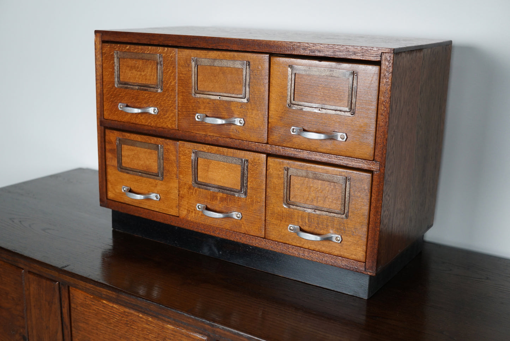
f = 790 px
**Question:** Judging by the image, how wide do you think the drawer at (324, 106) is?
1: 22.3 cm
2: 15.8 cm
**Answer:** 2

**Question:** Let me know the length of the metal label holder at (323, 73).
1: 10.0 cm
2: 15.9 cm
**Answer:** 1

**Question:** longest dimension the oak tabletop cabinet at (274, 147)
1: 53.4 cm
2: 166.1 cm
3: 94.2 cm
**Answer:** 1

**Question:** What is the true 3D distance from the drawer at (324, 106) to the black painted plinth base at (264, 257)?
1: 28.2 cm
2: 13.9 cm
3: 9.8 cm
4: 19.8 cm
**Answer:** 1

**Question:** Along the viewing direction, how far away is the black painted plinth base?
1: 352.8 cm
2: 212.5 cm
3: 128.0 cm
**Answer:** 3

